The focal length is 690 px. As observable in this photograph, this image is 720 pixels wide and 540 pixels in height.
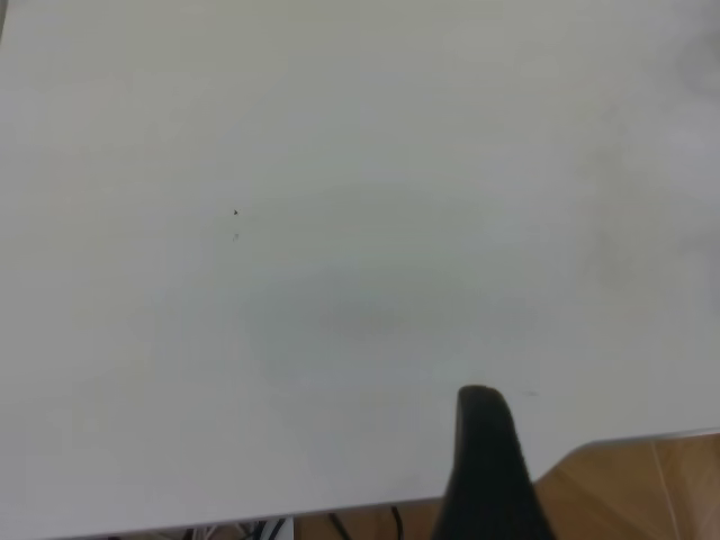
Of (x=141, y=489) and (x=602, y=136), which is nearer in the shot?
(x=141, y=489)

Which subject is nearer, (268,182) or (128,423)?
(128,423)

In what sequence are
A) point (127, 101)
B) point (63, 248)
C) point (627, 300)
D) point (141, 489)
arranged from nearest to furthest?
point (141, 489), point (627, 300), point (63, 248), point (127, 101)

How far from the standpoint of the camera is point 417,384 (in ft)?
1.56

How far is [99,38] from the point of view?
0.62 m

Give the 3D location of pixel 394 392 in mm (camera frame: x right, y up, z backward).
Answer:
(18, -78, -473)

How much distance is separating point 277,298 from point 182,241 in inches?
3.53

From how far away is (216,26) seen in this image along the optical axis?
61.6cm

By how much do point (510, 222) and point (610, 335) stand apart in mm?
110

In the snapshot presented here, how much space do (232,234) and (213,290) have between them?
4.8 centimetres

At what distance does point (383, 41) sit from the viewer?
60.1cm

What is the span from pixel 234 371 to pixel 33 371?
143 millimetres

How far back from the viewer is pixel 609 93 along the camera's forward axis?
56.7 centimetres

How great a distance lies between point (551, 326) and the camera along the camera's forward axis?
1.599ft

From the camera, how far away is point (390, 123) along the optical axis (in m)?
0.56

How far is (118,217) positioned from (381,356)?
0.23 metres

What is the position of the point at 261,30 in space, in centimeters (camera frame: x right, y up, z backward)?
(-9.4, 21.9, -61.2)

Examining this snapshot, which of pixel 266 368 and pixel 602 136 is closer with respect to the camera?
pixel 266 368

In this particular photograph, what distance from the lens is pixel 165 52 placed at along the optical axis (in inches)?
23.90

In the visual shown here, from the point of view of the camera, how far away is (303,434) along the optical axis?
465mm

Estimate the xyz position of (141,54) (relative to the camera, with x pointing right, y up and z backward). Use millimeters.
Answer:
(-198, 196, -607)

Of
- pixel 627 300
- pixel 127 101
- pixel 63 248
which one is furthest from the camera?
pixel 127 101

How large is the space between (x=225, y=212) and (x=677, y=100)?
372 mm
